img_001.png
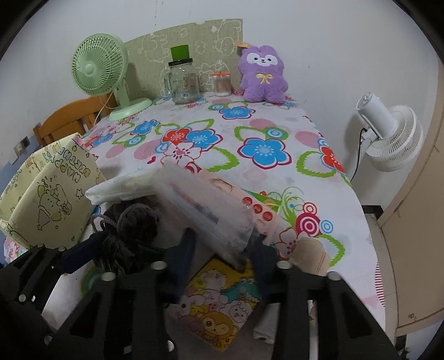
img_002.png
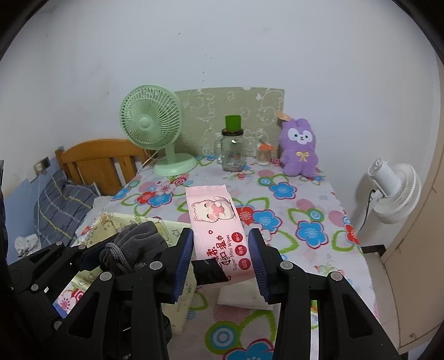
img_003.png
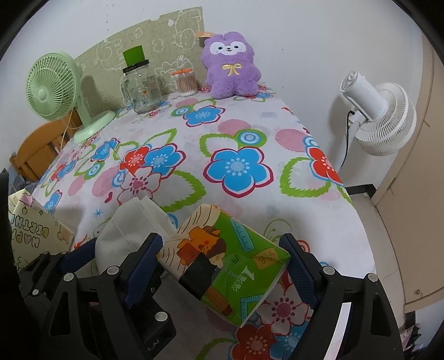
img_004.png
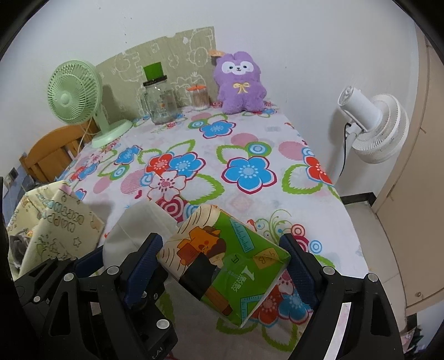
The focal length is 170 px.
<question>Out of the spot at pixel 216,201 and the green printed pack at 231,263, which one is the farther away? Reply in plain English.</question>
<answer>The spot at pixel 216,201 is the farther one.</answer>
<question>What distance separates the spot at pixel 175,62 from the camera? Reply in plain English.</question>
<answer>It's about 0.437 m away.</answer>
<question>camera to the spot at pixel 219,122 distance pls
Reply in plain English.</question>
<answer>Its depth is about 0.398 m.</answer>
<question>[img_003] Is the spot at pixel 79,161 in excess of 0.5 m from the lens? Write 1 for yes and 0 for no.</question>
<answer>0</answer>
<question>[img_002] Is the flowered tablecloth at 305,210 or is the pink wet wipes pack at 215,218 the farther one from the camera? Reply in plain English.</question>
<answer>The flowered tablecloth, it's more distant.</answer>
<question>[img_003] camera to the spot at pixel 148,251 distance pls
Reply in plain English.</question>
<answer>Its depth is about 0.090 m.</answer>
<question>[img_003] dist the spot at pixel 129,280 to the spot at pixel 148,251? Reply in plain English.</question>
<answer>About 0.027 m apart.</answer>
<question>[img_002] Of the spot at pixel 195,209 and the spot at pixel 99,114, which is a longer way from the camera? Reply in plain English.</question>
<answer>Farther: the spot at pixel 99,114</answer>
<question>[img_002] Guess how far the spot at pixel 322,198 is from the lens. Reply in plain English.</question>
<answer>Roughly 0.430 m from the viewpoint.</answer>
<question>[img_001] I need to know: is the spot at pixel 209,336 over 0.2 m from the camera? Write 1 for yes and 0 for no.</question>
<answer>0</answer>
